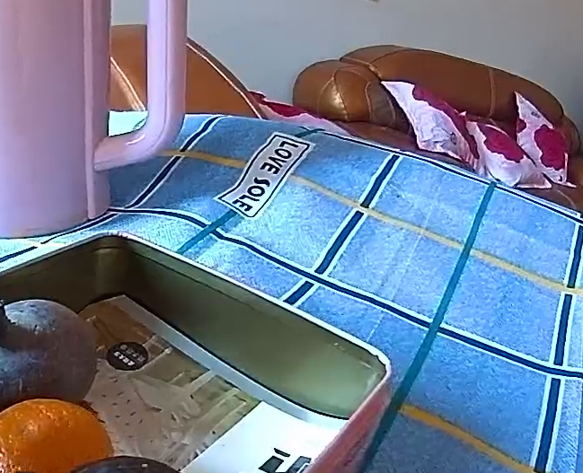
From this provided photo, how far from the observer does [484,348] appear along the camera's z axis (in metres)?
0.296

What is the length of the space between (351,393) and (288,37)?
2.499m

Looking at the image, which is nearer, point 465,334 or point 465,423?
point 465,423

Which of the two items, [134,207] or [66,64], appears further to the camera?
[134,207]

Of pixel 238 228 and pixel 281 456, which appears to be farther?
pixel 238 228

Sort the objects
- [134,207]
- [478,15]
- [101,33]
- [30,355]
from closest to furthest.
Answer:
1. [30,355]
2. [101,33]
3. [134,207]
4. [478,15]

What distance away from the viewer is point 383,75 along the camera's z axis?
98.64 inches

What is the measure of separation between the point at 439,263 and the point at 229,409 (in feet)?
0.623

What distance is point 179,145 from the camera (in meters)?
0.450

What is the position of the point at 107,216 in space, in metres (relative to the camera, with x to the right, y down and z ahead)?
(-0.130, -0.016, 0.380)

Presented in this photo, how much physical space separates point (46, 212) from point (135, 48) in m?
0.980

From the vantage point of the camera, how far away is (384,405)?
0.187m

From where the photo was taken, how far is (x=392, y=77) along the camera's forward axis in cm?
251.6

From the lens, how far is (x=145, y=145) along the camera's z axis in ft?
1.155

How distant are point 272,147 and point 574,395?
28.2 cm

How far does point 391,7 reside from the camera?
106.60 inches

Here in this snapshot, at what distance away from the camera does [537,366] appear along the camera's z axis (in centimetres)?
28.4

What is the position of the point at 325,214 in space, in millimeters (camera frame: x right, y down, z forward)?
(24, -16, 378)

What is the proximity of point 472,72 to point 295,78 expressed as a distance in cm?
101.1

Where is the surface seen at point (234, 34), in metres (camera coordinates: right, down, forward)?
(-0.208, -0.910, 2.360)

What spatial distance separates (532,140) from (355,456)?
2.966m

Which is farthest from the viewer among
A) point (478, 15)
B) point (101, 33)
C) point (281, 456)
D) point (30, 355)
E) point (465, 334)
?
point (478, 15)

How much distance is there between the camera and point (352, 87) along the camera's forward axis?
2.383 m
